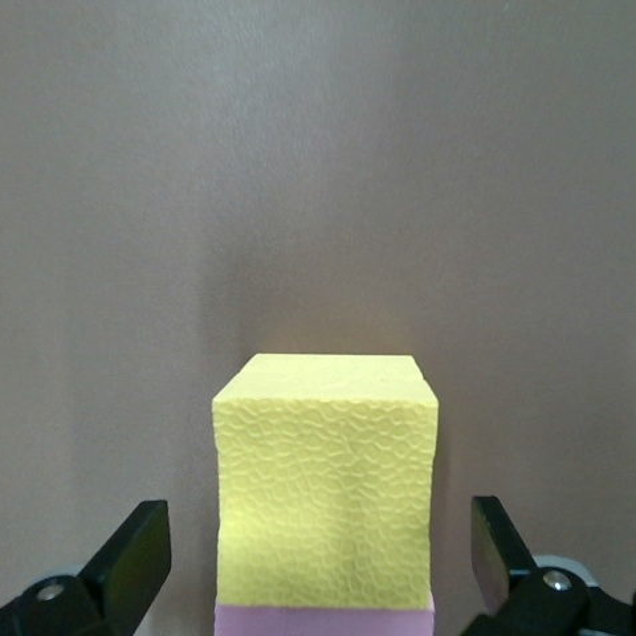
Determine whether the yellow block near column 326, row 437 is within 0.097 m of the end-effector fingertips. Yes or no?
Yes.

